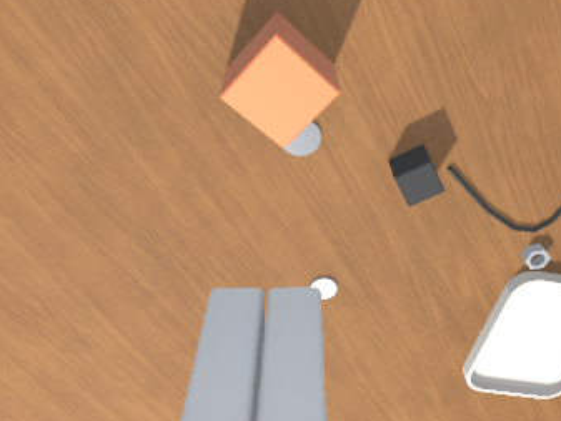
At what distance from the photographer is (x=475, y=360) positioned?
17.69 inches

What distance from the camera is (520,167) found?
366 millimetres

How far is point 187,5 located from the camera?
1.030ft

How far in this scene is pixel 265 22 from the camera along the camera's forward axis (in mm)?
318

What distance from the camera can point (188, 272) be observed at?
1.359 feet

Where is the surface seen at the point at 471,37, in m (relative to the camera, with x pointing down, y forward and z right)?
(-0.099, 0.321, 0.110)

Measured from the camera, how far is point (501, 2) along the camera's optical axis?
310 millimetres

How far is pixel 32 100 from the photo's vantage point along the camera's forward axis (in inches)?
13.57

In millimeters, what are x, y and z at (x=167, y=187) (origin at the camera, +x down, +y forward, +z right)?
(-15, 376, -72)

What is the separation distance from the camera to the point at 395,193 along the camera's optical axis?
0.38 meters
